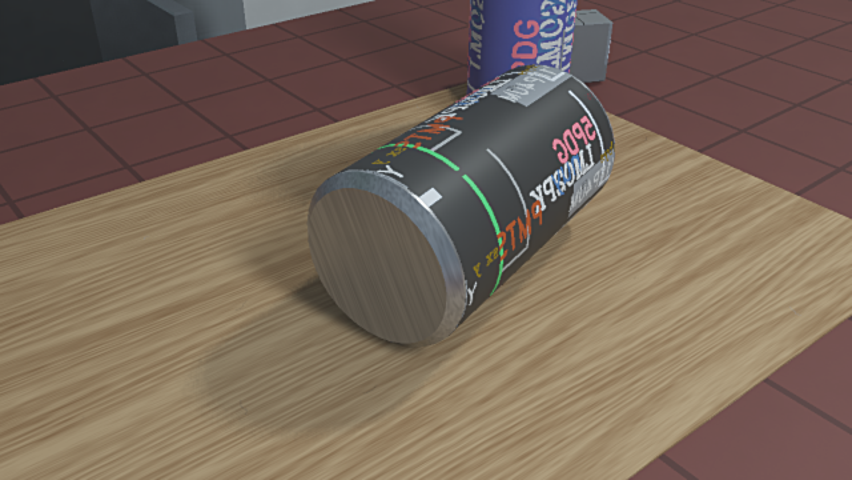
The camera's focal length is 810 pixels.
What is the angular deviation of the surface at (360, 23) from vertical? about 90 degrees
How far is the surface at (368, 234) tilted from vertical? about 0 degrees
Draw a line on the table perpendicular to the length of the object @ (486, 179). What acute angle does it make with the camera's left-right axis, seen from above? about 35 degrees
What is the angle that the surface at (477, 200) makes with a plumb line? about 43 degrees
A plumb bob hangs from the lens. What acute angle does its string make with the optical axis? about 57 degrees
